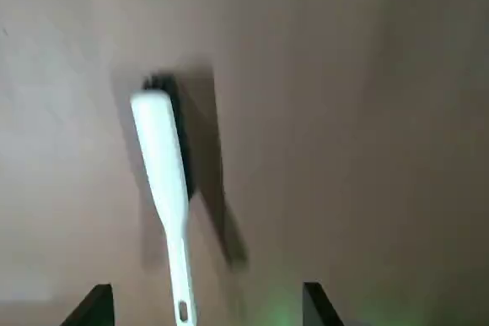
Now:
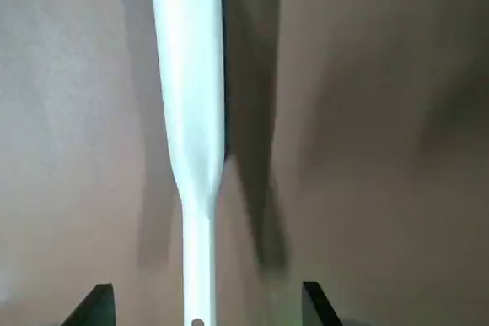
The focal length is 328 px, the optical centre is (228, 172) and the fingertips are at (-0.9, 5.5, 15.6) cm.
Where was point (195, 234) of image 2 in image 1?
[174, 250]
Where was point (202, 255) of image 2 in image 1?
[180, 262]
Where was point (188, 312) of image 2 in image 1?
[176, 297]
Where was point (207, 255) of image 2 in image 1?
[184, 261]
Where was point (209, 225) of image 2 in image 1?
[184, 243]
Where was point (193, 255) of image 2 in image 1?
[174, 263]
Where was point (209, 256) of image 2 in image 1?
[185, 262]
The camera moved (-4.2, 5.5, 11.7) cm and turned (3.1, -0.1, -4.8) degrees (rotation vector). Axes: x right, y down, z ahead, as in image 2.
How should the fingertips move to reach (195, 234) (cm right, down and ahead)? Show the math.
Same point in image 1: (174, 250)
Lens distortion: small
Corrected for the turn = (174, 250) rotated by (-3.1, 0.1, 4.8) degrees = (167, 264)
Shift in y = 264 - 234 = 30 px
Pixels from centre = 264 - 172 = 92 px
Depth = (focal length * move down - pixels from centre * move ahead) / shift = (328 * 5.5 - 92 * 11.7) / 30 = (1804 - 1076.4) / 30 = 727.6 / 30 = 24.3 cm
Right of the camera = (x - centre x) * depth / focal length = (195 - 228) * 24.3 / 328 = -2.4 cm
Down from the camera = (y - centre y) * depth / focal length = (234 - 172) * 24.3 / 328 = 4.6 cm
From the fingertips = (right, down, depth) - fingertips = (-2.4, 4.6, 24.3) - (-0.9, 5.5, 15.6) = (-1.5, -0.9, 8.7) cm
Between the fingers? no
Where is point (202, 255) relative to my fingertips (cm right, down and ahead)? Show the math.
Same point in image 1: (180, 262)
Lens distortion: small
Corrected for the turn = (180, 262) rotated by (-3.1, 0.1, 4.8) degrees = (172, 277)
Shift in x = 172 - 202 = -30 px
Pixels from centre = 172 - 228 = -56 px
Depth = (focal length * move right - pixels from centre * move ahead) / shift = (328 * (-4.2) - (-56) * 11.7) / (-30) = (-1377.6 - (-655.2)) / (-30) = -722.4 / (-30) = 24.1 cm
Right of the camera = (x - centre x) * depth / focal length = (202 - 228) * 24.1 / 328 = -1.9 cm
Down from the camera = (y - centre y) * depth / focal length = (255 - 172) * 24.1 / 328 = 6.1 cm
From the fingertips = (right, down, depth) - fingertips = (-1.9, 6.1, 24.1) - (-0.9, 5.5, 15.6) = (-1.0, 0.6, 8.5) cm
Between the fingers? no
